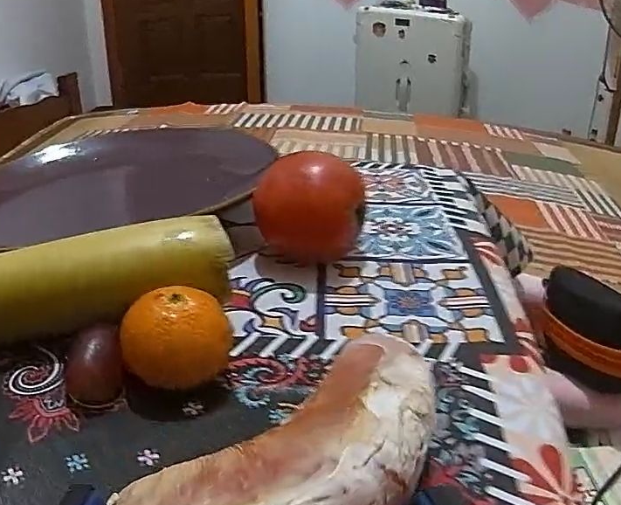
the worn pink-white wedge-shaped fruit @ column 288, row 501 depth	9.3 cm
the black cap @ column 607, row 331 depth	35.4 cm
point column 78, row 318 depth	16.6 cm
the red tomato @ column 310, row 204 depth	21.3 cm
